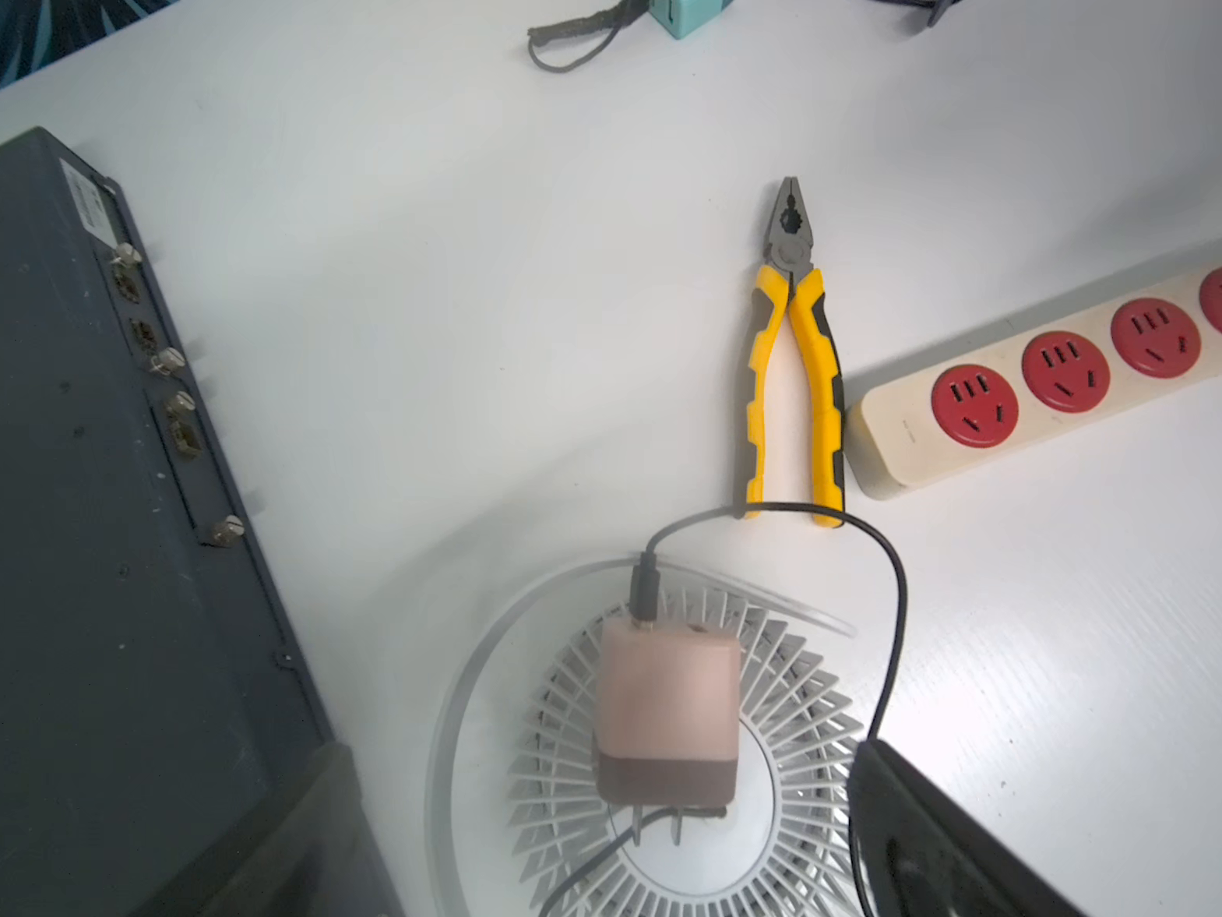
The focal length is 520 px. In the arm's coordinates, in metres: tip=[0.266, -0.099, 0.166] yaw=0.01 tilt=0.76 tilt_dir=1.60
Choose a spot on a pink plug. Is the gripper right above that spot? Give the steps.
Pink plug: pixel (663, 696)
Going straight down, the gripper lands at: (605, 714)
Offset right in the image ≈ 0.017 m
Offset up in the image ≈ 0.005 m
Image right, in the arm's axes = (cos(yaw), sin(yaw)) = (cos(0.01), sin(0.01)) = (1.000, 0.010)
Image up, in the arm's axes = (-sin(yaw), cos(yaw)) = (-0.010, 1.000)
Move = offset right × image right + offset up × image up = 0.017 × (1.000, 0.010) + 0.005 × (-0.010, 1.000) = (0.017, 0.005) m
Goal = tip + move = (0.266, -0.099) + (0.017, 0.005) = (0.283, -0.094) m
Distance to move = √(0.017² + 0.005²) = 0.018 m
Lined up (within 0.02 m)? 0.018 < 0.02, so yes
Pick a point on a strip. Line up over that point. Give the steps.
Strip: pixel (1093, 365)
Going straight down, the gripper lands at: (605, 714)
Offset right in the image ≈ 0.221 m
Offset up in the image ≈ 0.129 m
Image right, in the arm's axes = (cos(yaw), sin(yaw)) = (cos(0.01), sin(0.01)) = (1.000, 0.010)
Image up, in the arm's axes = (-sin(yaw), cos(yaw)) = (-0.010, 1.000)
Move = offset right × image right + offset up × image up = 0.221 × (1.000, 0.010) + 0.129 × (-0.010, 1.000) = (0.220, 0.131) m
Goal = tip + move = (0.266, -0.099) + (0.220, 0.131) = (0.486, 0.032) m
Distance to move = √(0.220² + 0.131²) = 0.256 m
Lined up before the move (within 0.02 m)? 0.256 ≥ 0.02, so no
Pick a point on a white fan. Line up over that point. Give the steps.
White fan: pixel (794, 728)
Going straight down, the gripper lands at: (605, 714)
Offset right in the image ≈ 0.064 m
Offset up in the image ≈ -0.009 m
Image right, in the arm's axes = (cos(yaw), sin(yaw)) = (cos(0.01), sin(0.01)) = (1.000, 0.010)
Image up, in the arm's axes = (-sin(yaw), cos(yaw)) = (-0.010, 1.000)
Move = offset right × image right + offset up × image up = 0.064 × (1.000, 0.010) + (-0.009) × (-0.010, 1.000) = (0.064, -0.008) m
Goal = tip + move = (0.266, -0.099) + (0.064, -0.008) = (0.330, -0.107) m
Distance to move = √(0.064² + (-0.008)²) = 0.064 m
Lined up before the move (within 0.02 m)? 0.064 ≥ 0.02, so no
